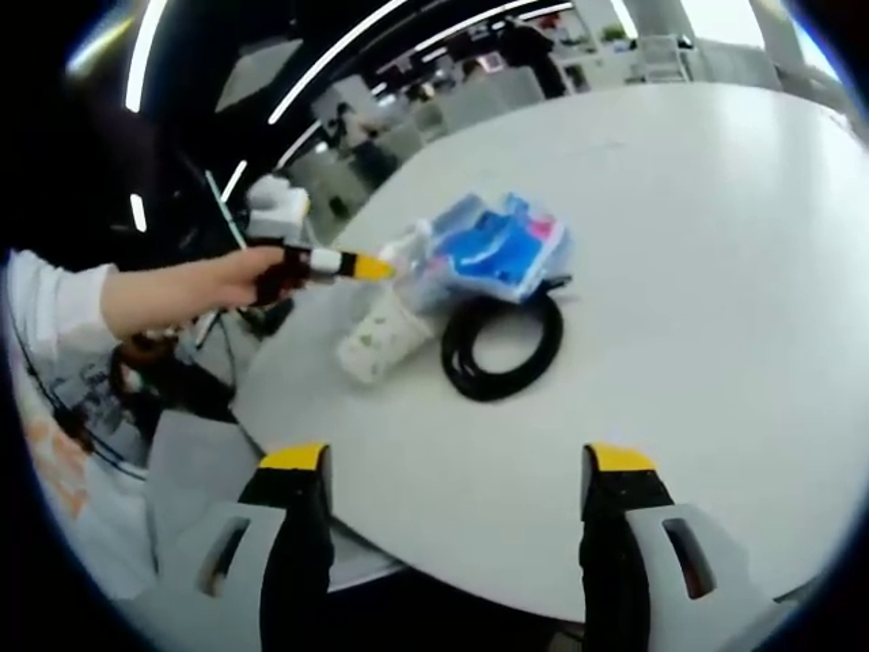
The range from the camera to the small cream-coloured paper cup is 24.6 centimetres.
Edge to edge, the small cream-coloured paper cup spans 4.9 centimetres.
